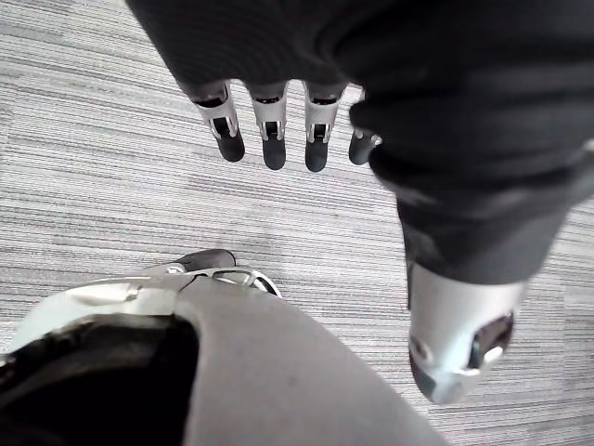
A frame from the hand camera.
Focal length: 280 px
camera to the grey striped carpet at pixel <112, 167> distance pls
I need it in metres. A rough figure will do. 0.57 m
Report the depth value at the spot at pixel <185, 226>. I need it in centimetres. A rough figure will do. 59 cm
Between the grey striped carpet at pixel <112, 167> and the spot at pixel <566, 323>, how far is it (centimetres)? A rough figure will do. 120 cm
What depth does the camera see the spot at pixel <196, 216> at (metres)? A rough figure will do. 0.60 m
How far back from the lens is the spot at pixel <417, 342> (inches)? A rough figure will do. 4 in
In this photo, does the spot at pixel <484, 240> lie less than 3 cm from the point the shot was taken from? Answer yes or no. no
